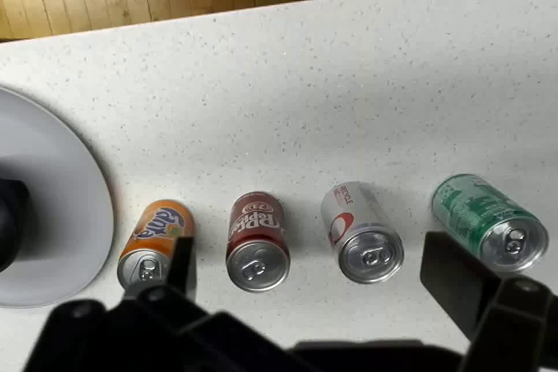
Trimming the picture from its right side, which would disappear sooner: the red Dr Pepper can at (258,259) or the silver can at (363,238)?
the silver can
If the picture were reflected across its vertical centre line, is the red Dr Pepper can at (258,259) then to the right or left of the silver can at (363,238)?
right
Suppose two grippers wait at opposite side edges of the image. Which one, left or right, has the longer reach to the green can at (492,226)?
left
